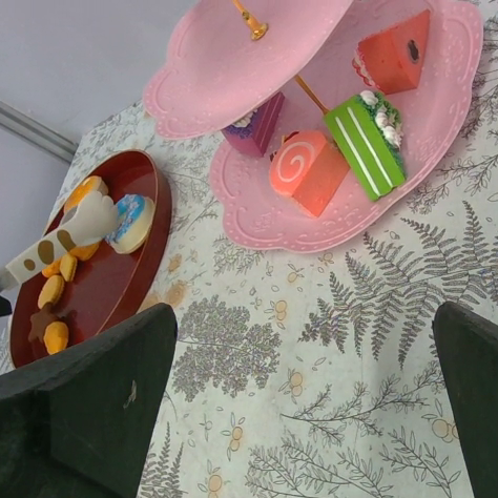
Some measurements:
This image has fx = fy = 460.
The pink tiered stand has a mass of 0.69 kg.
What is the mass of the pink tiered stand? 0.69 kg
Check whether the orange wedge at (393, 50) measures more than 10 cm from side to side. no
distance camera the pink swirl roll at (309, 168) ~33.2 cm
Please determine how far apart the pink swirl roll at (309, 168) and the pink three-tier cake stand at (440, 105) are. ~10.3 cm
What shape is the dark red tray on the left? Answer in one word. Oval
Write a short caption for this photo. Toy cakes on a tiered stand
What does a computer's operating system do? It manages the computer's hardware and lets other programs run.
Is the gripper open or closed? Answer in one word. Open
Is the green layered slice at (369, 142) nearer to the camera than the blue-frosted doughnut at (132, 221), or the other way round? the green layered slice
